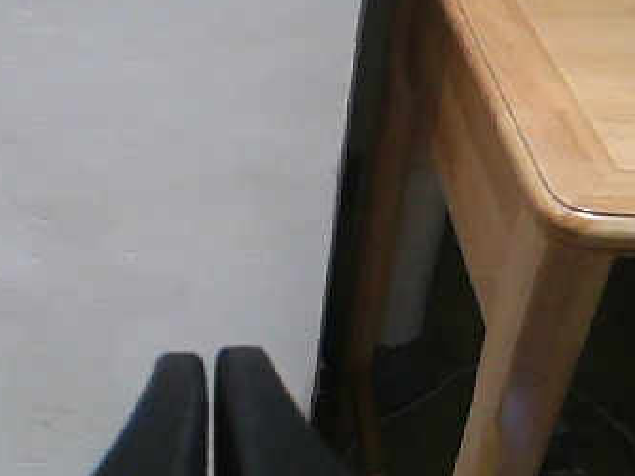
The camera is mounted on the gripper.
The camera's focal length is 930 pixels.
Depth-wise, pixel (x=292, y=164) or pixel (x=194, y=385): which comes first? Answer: pixel (x=194, y=385)
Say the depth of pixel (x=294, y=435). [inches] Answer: 3.8 inches
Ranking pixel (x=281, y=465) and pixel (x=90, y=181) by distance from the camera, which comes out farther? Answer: pixel (x=90, y=181)
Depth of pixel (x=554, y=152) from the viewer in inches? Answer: 20.5 inches
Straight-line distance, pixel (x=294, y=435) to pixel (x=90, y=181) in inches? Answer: 28.8 inches
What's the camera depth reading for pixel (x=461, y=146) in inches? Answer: 25.6 inches
